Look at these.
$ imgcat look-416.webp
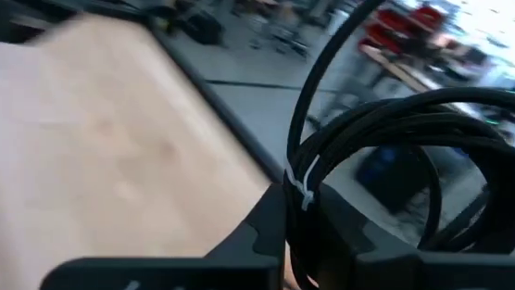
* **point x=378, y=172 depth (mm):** 2457
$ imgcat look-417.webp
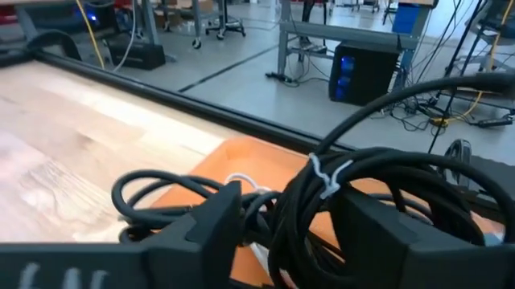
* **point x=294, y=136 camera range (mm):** 317
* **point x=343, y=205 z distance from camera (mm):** 89
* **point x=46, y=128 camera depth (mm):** 345
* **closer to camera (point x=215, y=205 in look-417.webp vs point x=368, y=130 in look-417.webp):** point x=215, y=205 in look-417.webp
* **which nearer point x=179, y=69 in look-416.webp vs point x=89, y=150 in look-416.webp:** point x=89, y=150 in look-416.webp
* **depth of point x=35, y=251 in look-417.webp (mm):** 34
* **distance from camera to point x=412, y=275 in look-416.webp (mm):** 38
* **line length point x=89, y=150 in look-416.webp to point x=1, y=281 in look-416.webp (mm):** 154
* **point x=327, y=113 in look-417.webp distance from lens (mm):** 2260
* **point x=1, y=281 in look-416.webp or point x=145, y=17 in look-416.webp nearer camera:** point x=1, y=281 in look-416.webp
